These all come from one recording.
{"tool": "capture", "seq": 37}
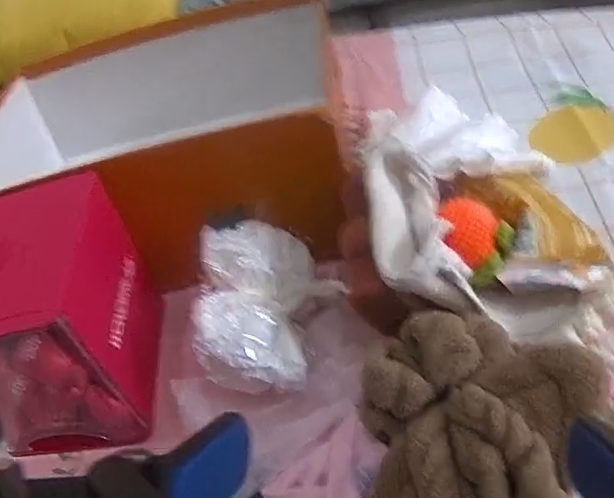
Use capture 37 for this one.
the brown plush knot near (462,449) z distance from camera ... 10 inches
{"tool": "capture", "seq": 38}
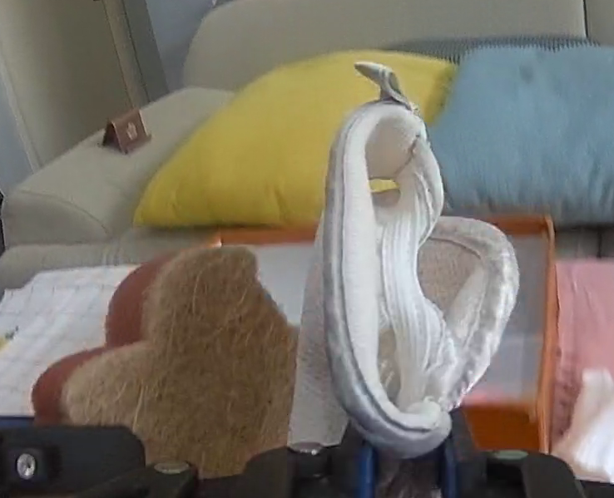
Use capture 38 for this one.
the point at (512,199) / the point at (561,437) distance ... 12 inches
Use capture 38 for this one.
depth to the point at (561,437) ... 16 inches
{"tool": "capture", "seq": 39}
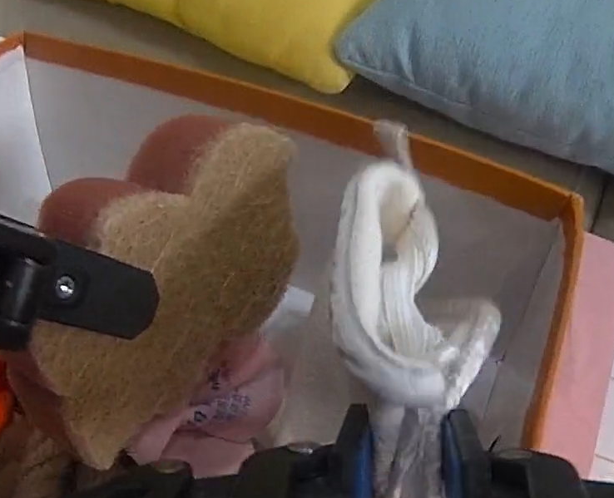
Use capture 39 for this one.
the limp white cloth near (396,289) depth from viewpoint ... 5 inches
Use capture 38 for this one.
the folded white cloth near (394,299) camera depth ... 5 inches
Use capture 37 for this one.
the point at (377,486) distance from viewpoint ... 11 inches
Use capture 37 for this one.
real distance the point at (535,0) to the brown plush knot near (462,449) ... 24 inches
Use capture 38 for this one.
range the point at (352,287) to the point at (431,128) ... 27 inches
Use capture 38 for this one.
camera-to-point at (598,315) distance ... 20 inches
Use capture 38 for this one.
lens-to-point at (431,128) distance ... 30 inches
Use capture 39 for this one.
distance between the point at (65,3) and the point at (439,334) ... 23 inches
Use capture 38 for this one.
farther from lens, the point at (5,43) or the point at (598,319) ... The point at (5,43)
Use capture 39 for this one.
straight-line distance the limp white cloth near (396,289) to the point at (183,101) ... 7 inches
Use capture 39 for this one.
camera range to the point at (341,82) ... 17 inches
